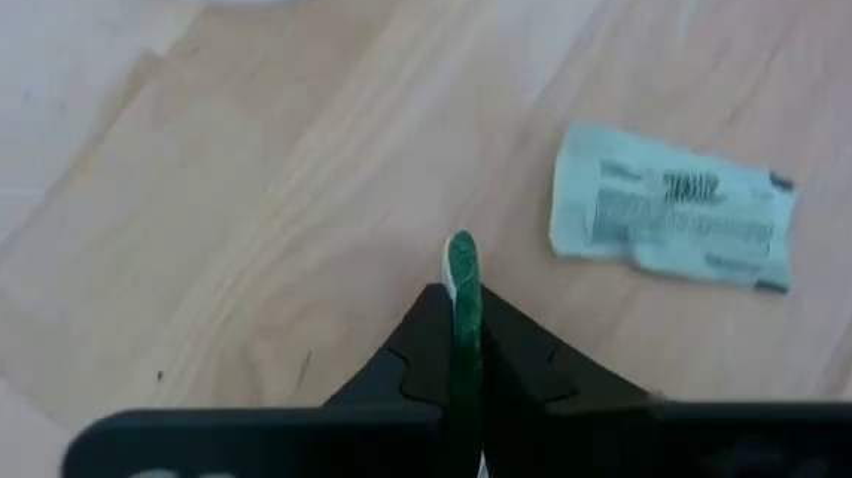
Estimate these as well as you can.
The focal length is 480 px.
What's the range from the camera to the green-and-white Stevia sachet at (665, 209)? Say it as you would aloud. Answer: one hundred twenty-two millimetres
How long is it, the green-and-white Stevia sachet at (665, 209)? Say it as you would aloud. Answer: fifty-nine millimetres
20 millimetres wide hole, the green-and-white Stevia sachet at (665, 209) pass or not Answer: no
